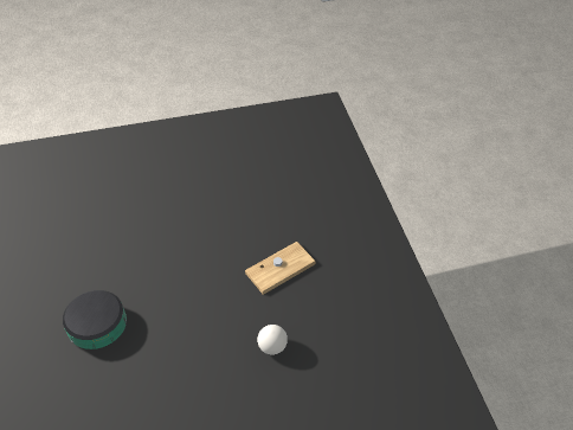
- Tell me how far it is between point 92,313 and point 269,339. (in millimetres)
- 261mm
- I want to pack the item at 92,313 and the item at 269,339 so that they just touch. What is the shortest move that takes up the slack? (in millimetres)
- 200mm
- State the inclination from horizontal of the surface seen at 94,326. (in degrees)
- 0 deg
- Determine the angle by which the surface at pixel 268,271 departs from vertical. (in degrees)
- 88 deg
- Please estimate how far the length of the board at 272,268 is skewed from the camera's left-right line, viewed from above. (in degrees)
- 35 deg
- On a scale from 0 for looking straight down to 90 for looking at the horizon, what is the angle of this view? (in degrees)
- 42 deg
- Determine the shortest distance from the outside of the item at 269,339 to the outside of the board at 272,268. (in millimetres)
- 74mm
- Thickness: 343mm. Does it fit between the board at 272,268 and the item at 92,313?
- no
